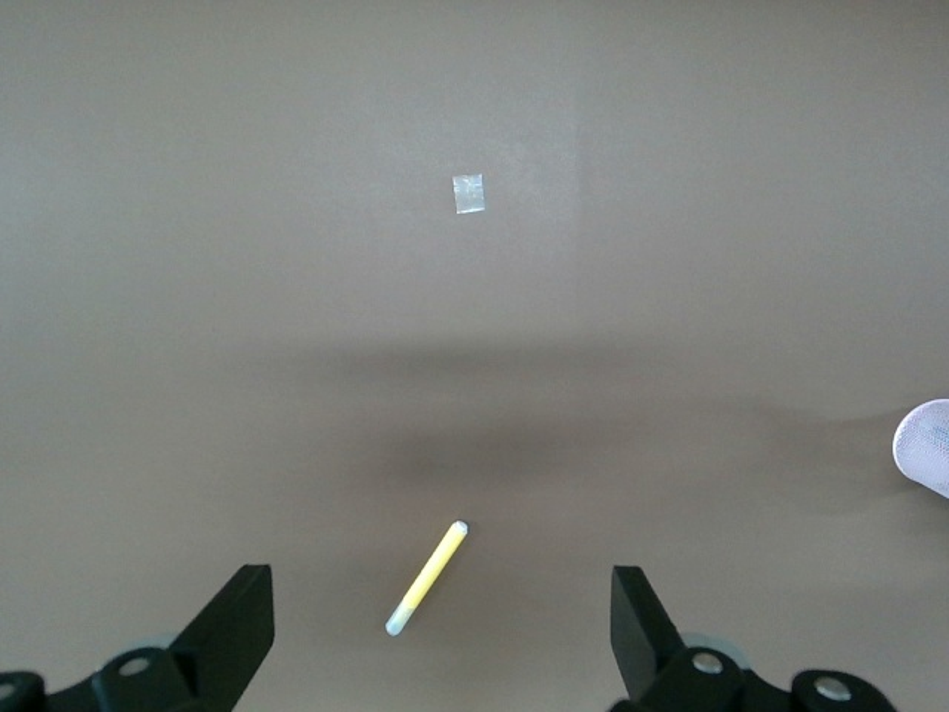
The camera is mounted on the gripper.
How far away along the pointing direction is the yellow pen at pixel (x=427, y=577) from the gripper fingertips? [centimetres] 36
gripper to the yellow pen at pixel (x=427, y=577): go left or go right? left
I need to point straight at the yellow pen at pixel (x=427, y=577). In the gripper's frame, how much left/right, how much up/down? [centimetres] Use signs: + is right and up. (-4, -17)
